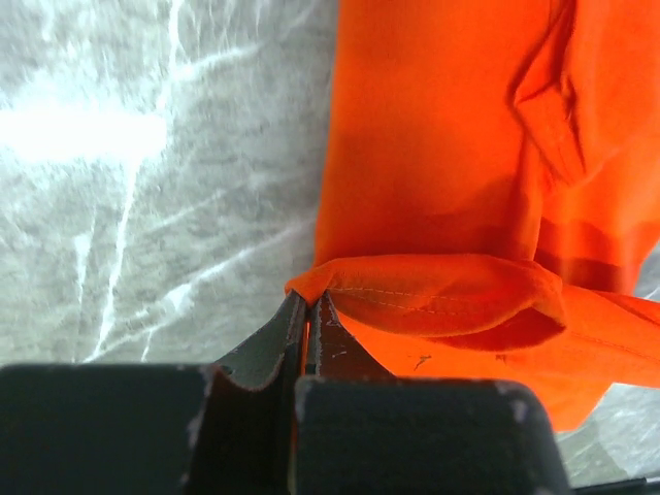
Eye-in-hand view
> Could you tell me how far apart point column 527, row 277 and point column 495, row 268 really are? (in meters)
0.012 meters
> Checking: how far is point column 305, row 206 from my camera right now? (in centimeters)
16.5 centimeters
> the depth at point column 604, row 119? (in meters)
0.161 meters
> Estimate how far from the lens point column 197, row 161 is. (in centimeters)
14.5 centimeters
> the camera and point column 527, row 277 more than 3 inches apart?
yes
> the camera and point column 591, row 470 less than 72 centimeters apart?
yes
